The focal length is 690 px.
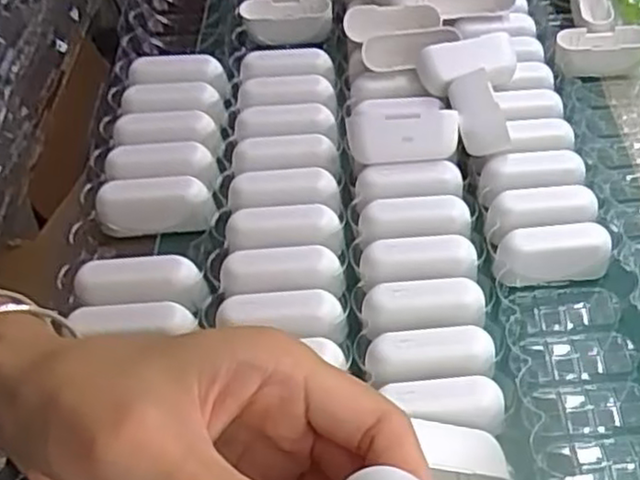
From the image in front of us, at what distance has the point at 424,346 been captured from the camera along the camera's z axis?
325 millimetres

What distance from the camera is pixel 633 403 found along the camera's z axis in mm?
314

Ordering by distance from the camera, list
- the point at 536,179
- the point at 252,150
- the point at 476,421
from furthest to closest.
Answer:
the point at 252,150 → the point at 536,179 → the point at 476,421

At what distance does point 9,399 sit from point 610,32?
44.3 centimetres

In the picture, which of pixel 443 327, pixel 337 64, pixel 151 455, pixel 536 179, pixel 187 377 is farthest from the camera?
pixel 337 64

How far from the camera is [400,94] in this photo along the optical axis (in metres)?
0.466

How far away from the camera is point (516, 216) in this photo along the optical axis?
378 millimetres

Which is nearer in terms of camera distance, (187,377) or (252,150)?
(187,377)

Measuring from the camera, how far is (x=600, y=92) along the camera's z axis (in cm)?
47.7

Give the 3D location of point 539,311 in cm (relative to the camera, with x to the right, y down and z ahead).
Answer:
(12.0, 3.9, 36.1)

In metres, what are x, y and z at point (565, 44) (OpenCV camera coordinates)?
(0.174, -0.136, 0.483)

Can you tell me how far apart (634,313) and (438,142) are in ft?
0.487

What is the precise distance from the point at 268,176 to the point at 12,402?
0.234 metres

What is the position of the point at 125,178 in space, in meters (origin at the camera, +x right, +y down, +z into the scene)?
(-0.109, -0.032, 0.434)

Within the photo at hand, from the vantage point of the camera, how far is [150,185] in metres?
0.426

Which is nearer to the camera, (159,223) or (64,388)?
(64,388)

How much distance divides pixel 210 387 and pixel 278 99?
0.306 metres

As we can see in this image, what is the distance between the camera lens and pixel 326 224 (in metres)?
0.392

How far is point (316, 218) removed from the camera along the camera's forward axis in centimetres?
39.5

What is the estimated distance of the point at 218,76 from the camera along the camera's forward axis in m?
0.502

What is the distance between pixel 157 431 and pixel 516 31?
41.6 cm

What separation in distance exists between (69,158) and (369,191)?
2.603ft
